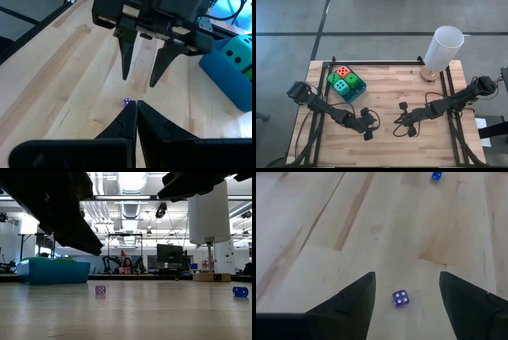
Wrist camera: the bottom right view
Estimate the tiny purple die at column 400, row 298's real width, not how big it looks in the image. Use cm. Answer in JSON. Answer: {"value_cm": 1.4}
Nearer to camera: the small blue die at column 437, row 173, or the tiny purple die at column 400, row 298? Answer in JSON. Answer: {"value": "tiny purple die"}
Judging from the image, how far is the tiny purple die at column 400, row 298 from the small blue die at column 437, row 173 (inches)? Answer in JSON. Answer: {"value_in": 8.0}
